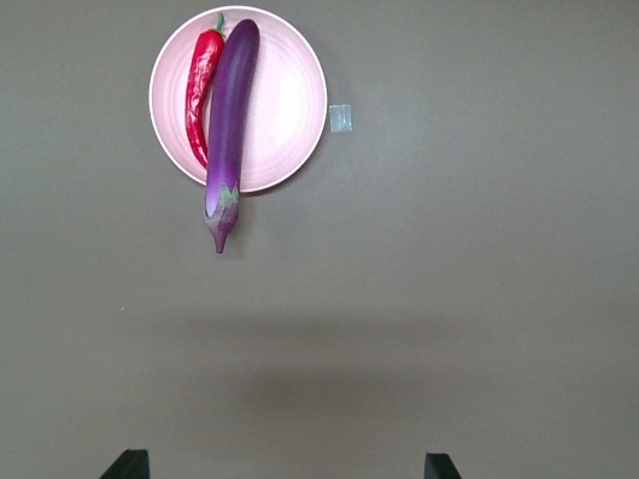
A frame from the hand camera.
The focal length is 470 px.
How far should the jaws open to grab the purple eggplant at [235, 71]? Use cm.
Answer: Probably around 3.7 centimeters.
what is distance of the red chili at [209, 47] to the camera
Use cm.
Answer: Around 50.4 centimeters.
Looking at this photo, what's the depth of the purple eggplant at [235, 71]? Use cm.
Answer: Close to 49.1 centimeters.
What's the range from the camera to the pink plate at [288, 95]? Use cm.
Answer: Approximately 52.9 centimeters.
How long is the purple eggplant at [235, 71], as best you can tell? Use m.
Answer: It's about 0.234 meters long.
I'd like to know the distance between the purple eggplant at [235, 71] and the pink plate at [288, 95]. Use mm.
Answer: Around 66 millimeters, point to point.
